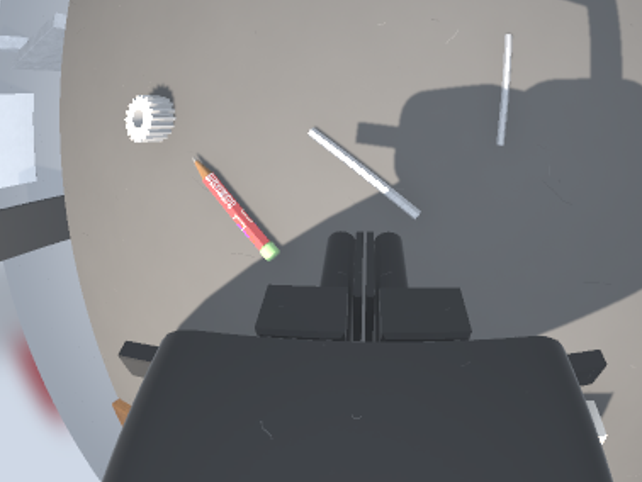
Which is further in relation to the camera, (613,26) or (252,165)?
(252,165)

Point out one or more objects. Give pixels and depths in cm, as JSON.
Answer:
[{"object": "pencil", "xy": [236, 212], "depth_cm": 22.4}, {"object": "gear", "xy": [155, 119], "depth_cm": 22.3}]

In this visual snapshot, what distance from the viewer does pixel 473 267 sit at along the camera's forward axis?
18.2cm

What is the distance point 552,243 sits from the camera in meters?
0.160

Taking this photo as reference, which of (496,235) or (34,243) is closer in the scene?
(496,235)

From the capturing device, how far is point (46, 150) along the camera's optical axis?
178.0cm

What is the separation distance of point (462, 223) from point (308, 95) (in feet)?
0.385

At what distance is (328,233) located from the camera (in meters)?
0.212

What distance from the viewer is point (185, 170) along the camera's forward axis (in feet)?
0.809

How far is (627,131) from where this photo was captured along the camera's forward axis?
127mm

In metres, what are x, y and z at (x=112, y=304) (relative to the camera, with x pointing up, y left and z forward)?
(-0.073, 0.239, 0.342)

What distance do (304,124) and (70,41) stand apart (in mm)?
343

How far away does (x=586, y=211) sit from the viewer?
14.8cm

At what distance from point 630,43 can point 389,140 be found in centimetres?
15.8

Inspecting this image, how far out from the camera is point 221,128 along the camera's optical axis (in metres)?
0.225

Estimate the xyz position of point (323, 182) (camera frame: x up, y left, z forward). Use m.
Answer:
(0.035, -0.001, 0.205)

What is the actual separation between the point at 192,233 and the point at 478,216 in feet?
0.672
